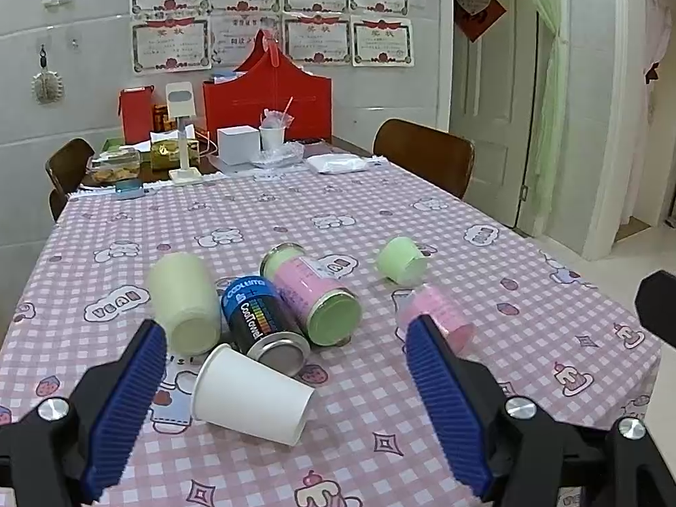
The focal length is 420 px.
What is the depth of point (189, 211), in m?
0.819
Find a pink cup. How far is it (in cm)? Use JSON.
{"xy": [429, 300], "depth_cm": 42.3}
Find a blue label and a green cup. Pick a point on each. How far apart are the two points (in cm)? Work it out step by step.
Blue label: at (240, 290), depth: about 43.6 cm
Green cup: at (403, 263), depth: about 52.5 cm
Offset across the image: about 20.0 cm
Depth offset = 52.5 - 43.6 = 8.9 cm
Distance = sqrt(offset across the image^2 + depth offset^2) = sqrt(20.0^2 + 8.9^2) = 21.9 cm
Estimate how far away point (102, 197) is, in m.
0.898
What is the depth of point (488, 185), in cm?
247.6
